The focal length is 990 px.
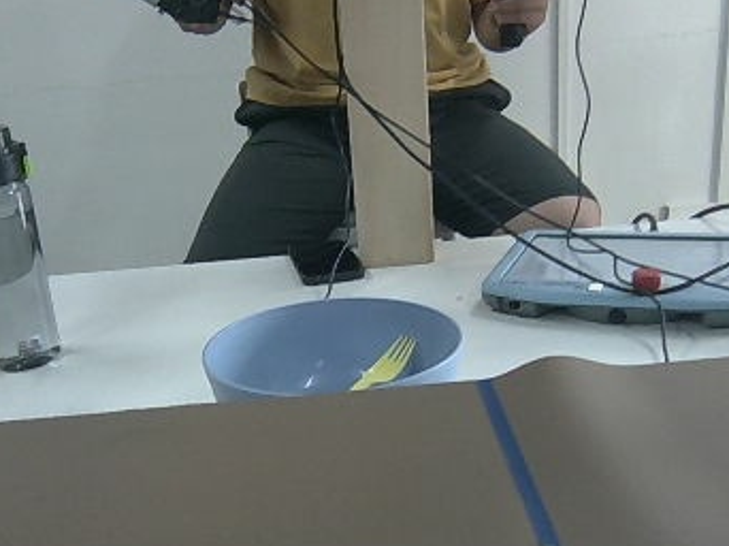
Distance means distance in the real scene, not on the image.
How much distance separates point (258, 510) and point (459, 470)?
0.363 ft

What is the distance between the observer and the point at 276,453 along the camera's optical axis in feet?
1.855

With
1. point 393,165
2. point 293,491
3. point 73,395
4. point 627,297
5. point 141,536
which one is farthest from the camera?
point 393,165

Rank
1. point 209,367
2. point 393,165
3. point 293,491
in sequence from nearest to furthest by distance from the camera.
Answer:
point 293,491, point 209,367, point 393,165

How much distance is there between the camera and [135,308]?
114.6cm

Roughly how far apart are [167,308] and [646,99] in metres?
1.728

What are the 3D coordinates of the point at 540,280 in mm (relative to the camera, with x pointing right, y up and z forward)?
(185, -8, 1050)

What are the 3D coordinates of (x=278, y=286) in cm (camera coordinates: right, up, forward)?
(-10.3, -1.7, 118.5)

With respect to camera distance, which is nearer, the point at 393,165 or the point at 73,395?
the point at 73,395

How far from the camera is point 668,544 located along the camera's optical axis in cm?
45.2

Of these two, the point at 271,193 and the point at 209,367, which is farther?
the point at 271,193

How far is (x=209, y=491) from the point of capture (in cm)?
52.8

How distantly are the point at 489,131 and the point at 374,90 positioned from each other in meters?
0.404

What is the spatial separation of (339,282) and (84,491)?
677 mm

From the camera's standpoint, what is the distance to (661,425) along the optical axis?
563mm

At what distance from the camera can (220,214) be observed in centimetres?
147.4

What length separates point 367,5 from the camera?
3.784 ft

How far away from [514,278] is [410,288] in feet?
0.433

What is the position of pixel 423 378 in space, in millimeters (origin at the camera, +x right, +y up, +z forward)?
(40, -72, 670)

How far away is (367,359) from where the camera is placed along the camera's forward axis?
810 mm

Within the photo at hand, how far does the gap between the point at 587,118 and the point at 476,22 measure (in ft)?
3.081

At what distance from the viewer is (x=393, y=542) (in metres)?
0.469

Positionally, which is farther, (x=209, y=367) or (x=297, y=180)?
(x=297, y=180)
